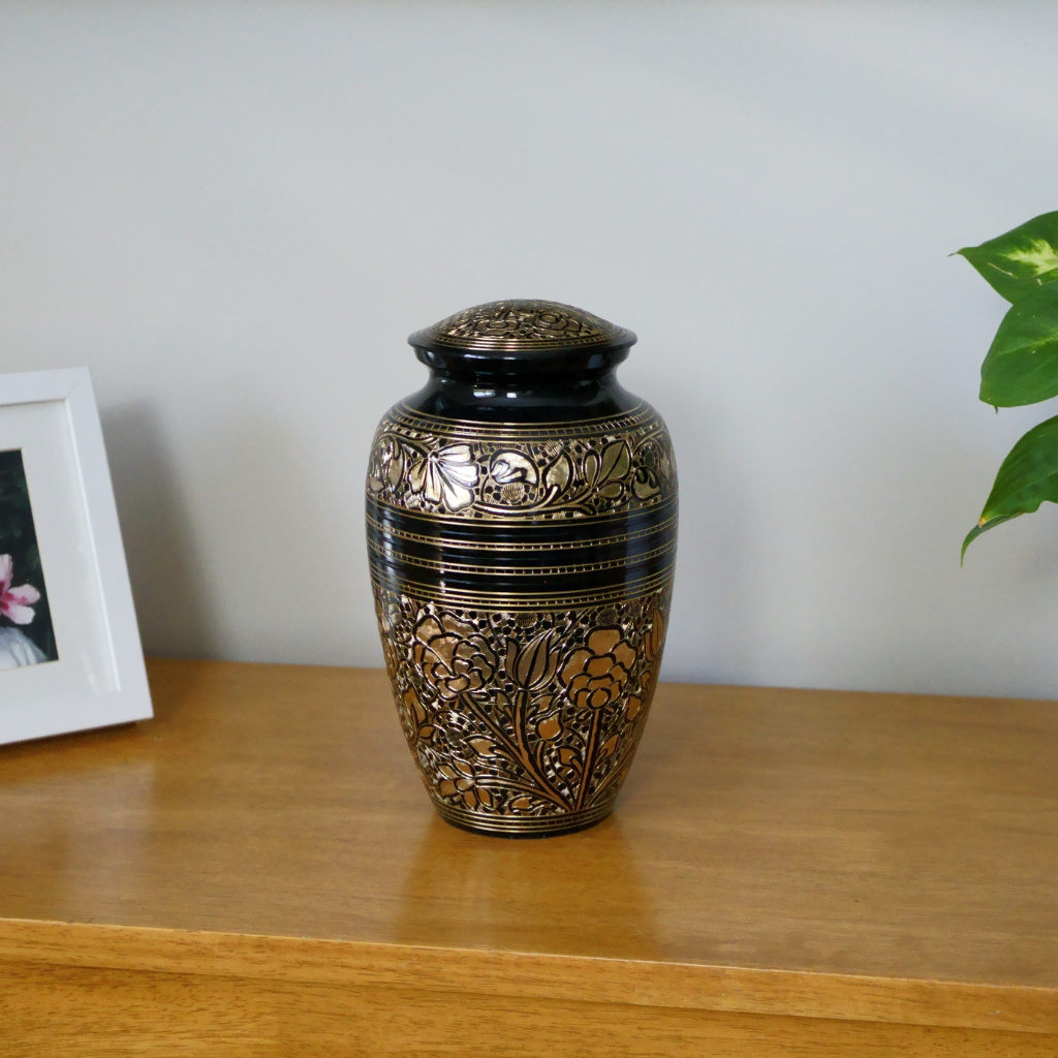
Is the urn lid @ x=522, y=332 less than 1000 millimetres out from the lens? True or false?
True.
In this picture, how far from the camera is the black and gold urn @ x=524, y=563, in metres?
~0.786 metres.
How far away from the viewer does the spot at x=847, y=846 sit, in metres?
~0.837 metres.
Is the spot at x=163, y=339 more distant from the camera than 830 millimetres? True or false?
True.
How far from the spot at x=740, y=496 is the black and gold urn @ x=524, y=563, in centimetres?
~27.7 centimetres.
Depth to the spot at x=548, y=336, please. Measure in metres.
~0.798 metres.
